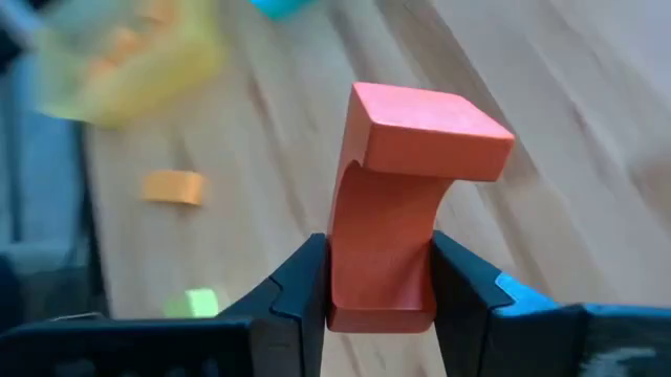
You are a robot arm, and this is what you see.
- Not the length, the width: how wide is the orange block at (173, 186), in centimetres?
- roughly 3.0 cm
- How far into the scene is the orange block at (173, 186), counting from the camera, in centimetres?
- roughly 32.8 cm
